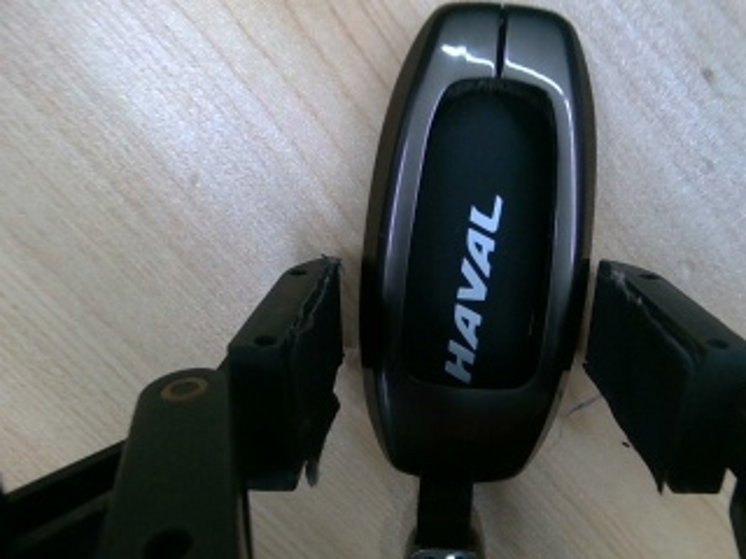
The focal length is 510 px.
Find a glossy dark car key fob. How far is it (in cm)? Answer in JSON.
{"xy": [479, 206], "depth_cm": 9.2}
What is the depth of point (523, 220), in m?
0.092
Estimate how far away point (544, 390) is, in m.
0.094
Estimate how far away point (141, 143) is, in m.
0.102
